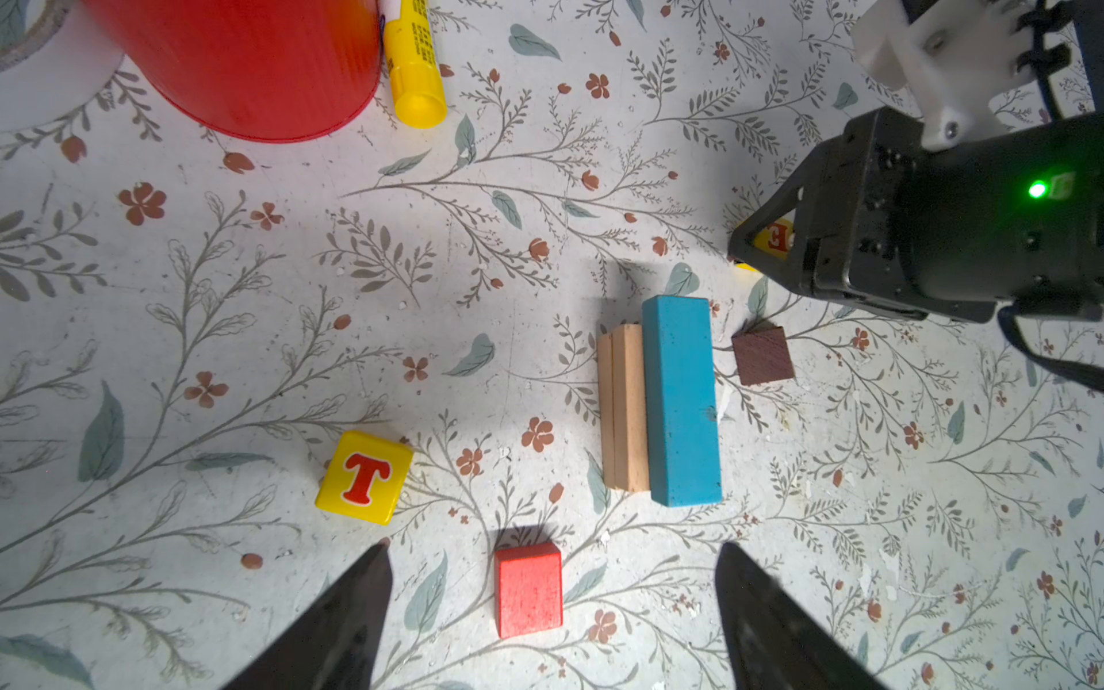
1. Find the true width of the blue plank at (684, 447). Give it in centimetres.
I'd estimate 3.2 centimetres.
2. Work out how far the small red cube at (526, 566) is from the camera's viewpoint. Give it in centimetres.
The small red cube at (526, 566) sits about 17.7 centimetres away.
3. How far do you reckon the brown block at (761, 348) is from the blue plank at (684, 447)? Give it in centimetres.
Approximately 10.0 centimetres.
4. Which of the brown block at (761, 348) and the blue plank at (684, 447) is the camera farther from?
The brown block is further.
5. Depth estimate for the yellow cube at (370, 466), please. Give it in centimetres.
Somewhere near 16.0 centimetres.
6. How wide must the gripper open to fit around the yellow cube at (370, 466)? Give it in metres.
About 0.030 metres, judging by the image.
